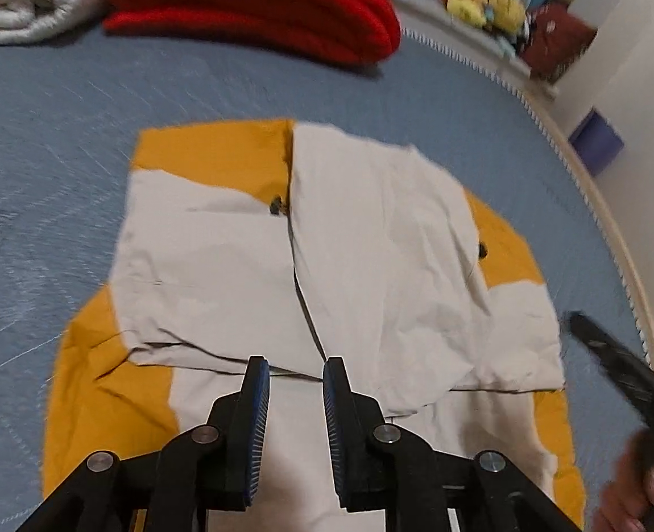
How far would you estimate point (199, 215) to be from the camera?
302mm

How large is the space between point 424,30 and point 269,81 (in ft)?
2.702

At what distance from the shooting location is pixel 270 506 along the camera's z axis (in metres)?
0.207

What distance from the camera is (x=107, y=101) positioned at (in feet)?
1.236

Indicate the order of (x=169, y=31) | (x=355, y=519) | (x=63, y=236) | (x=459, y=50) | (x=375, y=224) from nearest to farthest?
(x=355, y=519) → (x=63, y=236) → (x=375, y=224) → (x=169, y=31) → (x=459, y=50)

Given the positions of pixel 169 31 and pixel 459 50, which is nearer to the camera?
pixel 169 31

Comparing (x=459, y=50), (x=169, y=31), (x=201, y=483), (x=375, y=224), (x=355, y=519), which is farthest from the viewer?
(x=459, y=50)

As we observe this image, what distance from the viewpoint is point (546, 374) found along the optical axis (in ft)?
1.265

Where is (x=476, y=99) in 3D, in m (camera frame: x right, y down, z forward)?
(0.463, -0.503, 0.908)

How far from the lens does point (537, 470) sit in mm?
304

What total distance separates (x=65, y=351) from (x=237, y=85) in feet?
1.518

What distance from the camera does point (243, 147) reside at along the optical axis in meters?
0.395

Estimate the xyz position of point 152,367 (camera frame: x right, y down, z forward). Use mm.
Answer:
(-127, 75, 225)

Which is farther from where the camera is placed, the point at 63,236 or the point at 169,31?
the point at 169,31

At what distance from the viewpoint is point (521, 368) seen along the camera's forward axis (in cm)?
38.1

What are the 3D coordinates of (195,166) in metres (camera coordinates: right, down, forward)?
(-0.140, -0.108, 0.349)

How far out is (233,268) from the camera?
29.7cm

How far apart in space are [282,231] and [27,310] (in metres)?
0.256

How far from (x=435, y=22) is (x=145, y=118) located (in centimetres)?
107.6

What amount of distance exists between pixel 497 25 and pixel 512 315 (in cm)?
125.2

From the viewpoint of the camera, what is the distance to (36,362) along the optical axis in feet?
0.670

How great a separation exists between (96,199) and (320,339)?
0.877 ft
